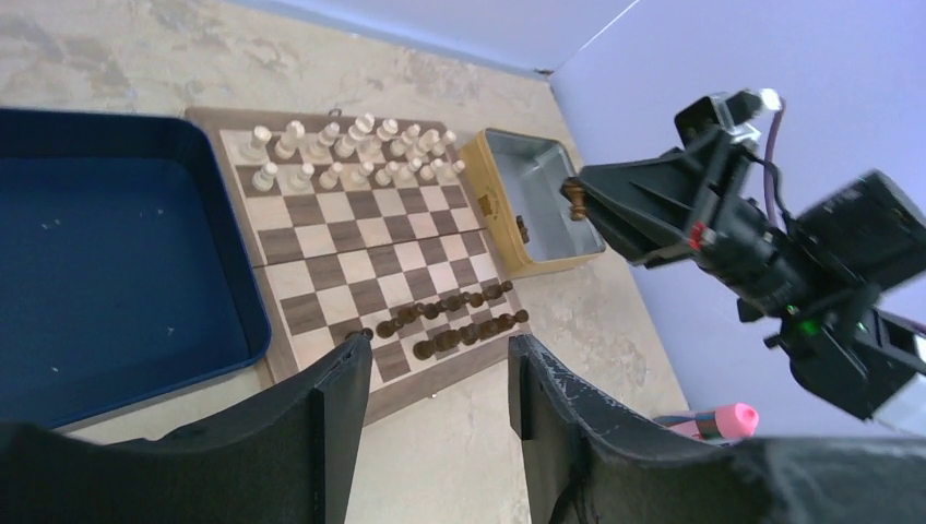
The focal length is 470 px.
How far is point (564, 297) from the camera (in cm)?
64.4
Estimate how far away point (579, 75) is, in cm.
87.8
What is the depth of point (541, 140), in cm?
66.6
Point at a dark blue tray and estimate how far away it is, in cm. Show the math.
Position in the image: (133, 316)
Endpoints: (134, 117), (134, 401)
Size in pixels = 401 - 117 = 284 px
Actual size ≈ 18.9 cm
Distance = focal length * actual size / size in pixels = 470 * 18.9 / 284 = 31.3 cm
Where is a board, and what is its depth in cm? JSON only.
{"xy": [361, 248], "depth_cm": 42.8}
